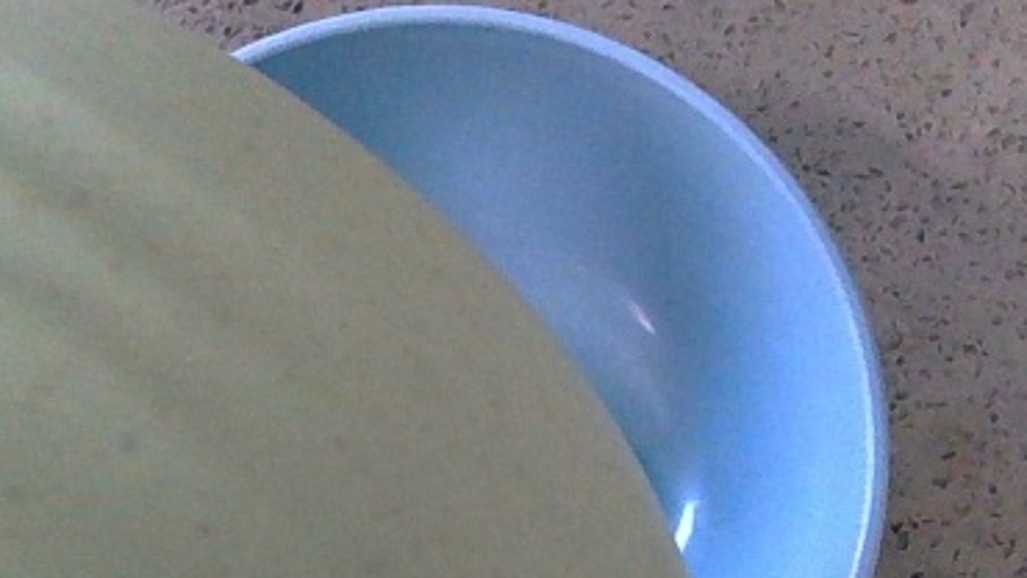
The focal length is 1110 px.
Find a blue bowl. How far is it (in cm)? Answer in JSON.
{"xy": [656, 234], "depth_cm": 19.4}
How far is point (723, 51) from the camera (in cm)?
22.5
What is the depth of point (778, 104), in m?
0.222
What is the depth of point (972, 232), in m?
0.217
